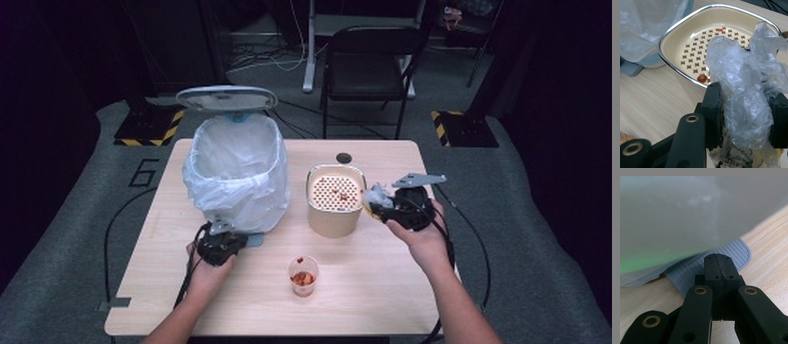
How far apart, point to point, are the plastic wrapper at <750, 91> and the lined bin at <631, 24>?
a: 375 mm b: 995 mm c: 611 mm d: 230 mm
d
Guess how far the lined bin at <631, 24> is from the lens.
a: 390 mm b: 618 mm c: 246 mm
c
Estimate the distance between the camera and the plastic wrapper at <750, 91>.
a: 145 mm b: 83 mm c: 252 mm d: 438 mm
b
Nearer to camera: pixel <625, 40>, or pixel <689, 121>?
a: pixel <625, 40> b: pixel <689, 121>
b
